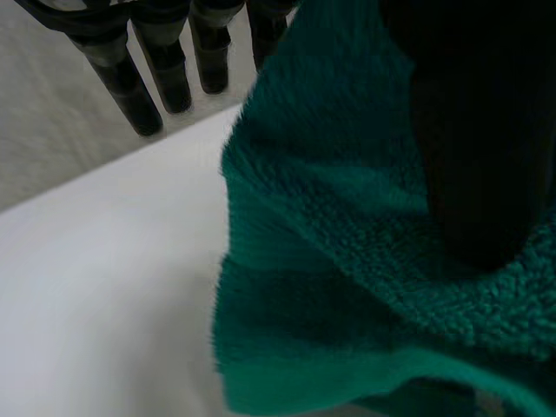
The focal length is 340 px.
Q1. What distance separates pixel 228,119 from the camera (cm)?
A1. approx. 63.0 cm

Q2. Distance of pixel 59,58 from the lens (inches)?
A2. approx. 18.3 in

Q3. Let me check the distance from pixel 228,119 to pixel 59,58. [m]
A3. approx. 0.270 m

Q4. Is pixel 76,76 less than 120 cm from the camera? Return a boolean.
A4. true

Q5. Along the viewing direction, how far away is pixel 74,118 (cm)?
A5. approx. 49.6 cm

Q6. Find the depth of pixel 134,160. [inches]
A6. approx. 21.0 in

